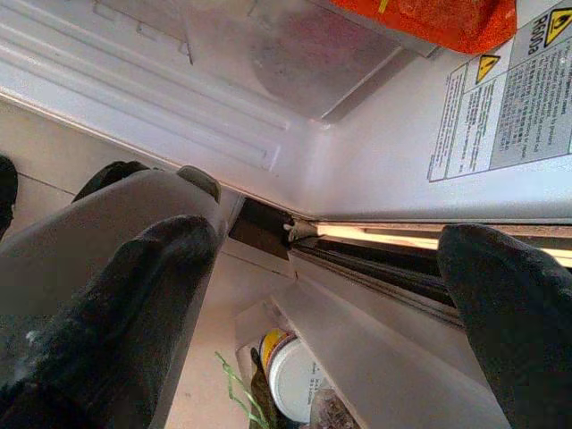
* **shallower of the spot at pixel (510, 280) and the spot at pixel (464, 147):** spot at pixel (510, 280)
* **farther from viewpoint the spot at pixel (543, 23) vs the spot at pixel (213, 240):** spot at pixel (543, 23)
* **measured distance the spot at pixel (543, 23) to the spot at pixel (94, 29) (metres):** 0.418
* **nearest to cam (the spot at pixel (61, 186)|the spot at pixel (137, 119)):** spot at pixel (137, 119)
